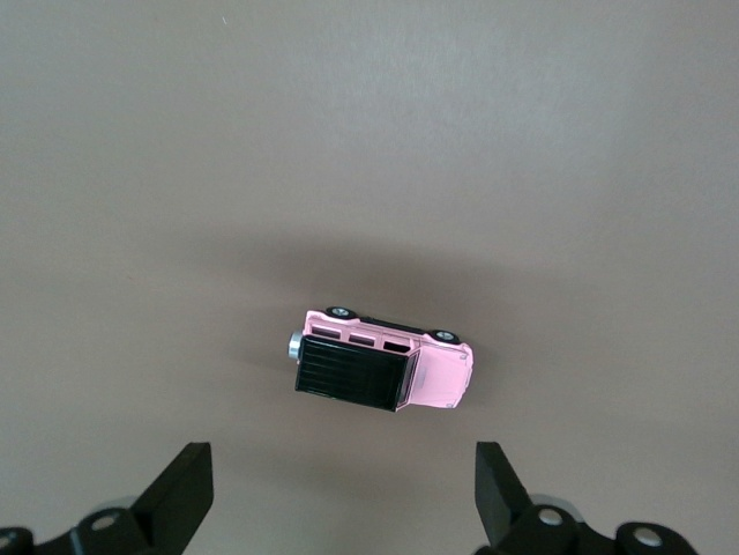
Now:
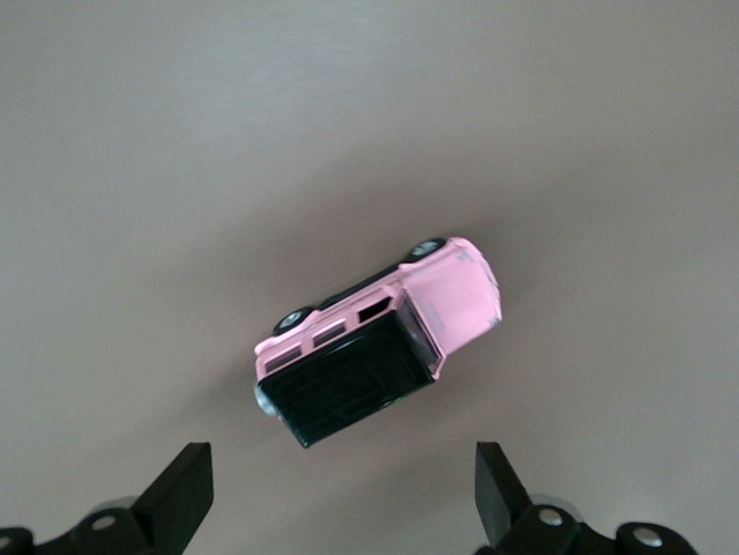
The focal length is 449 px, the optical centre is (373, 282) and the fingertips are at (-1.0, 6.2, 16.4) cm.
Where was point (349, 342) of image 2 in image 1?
[370, 354]
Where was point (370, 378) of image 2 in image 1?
[365, 381]
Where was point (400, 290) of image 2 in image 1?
[416, 348]
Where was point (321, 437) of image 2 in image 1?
[309, 391]
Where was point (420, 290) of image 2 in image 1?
[426, 357]
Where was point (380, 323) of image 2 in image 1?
[395, 357]
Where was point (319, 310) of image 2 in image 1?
[360, 320]
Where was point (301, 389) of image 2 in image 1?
[323, 357]
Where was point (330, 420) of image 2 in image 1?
[324, 385]
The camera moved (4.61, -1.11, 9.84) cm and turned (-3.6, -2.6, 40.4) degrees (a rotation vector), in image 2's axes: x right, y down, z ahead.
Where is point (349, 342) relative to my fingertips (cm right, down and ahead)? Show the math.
Match in image 1: (370, 354)
Lens distortion: small
With the camera's turn undone = (370, 354) rotated by (3.6, 2.6, -40.4) degrees = (426, 306)
Parallax in x = 426 - 349 = 77 px
Pixels from centre = 426 - 373 = 53 px
Depth = (focal length * move right - pixels from centre * move ahead) / parallax = (449 * 4.61 - 53 * 9.84) / 77 = (2069.89 - 521.52) / 77 = 1548.37 / 77 = 20.1 cm
Right of the camera = (x - centre x) * depth / focal length = (349 - 373) * 20.1 / 449 = -1.1 cm
Down from the camera = (y - centre y) * depth / focal length = (342 - 282) * 20.1 / 449 = 2.7 cm
From the fingertips = (right, down, depth) - fingertips = (-1.1, 2.7, 20.1) - (-1.0, 6.2, 16.4) = (-0.1, -3.5, 3.7) cm
Between the fingers? no
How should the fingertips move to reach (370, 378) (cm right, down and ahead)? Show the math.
Match in image 1: (365, 381)
Lens distortion: small
With the camera's turn undone = (365, 381) rotated by (3.6, 2.6, -40.4) degrees = (440, 329)
Parallax in x = 440 - 370 = 70 px
Pixels from centre = 440 - 373 = 67 px
Depth = (focal length * move right - pixels from centre * move ahead) / parallax = (449 * 4.61 - 67 * 9.84) / 70 = (2069.89 - 659.28) / 70 = 1410.61 / 70 = 20.2 cm
Right of the camera = (x - centre x) * depth / focal length = (370 - 373) * 20.2 / 449 = -0.1 cm
Down from the camera = (y - centre y) * depth / focal length = (378 - 282) * 20.2 / 449 = 4.3 cm
From the fingertips = (right, down, depth) - fingertips = (-0.1, 4.3, 20.2) - (-1.0, 6.2, 16.4) = (0.9, -1.9, 3.8) cm
Between the fingers? no
